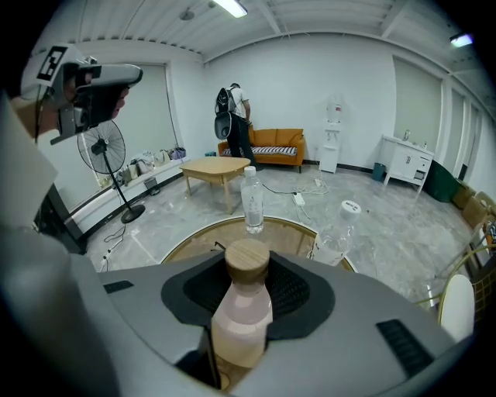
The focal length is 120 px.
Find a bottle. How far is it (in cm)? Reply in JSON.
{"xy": [252, 193], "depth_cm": 32.5}
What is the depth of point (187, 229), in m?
1.127
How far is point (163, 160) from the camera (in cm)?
212.7
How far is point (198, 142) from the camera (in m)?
2.794
